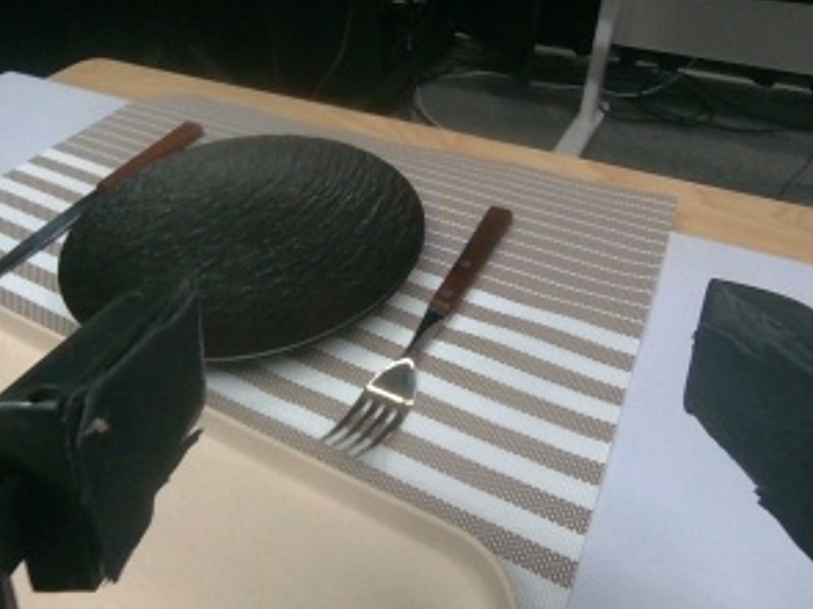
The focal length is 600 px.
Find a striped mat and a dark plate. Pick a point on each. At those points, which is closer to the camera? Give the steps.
Striped mat: pixel (574, 362), depth: about 29.8 cm
Dark plate: pixel (257, 243), depth: about 36.3 cm
Depths: 29.8 < 36.3
Closer: striped mat
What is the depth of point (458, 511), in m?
0.243
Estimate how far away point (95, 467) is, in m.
0.065
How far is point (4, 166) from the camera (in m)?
0.455
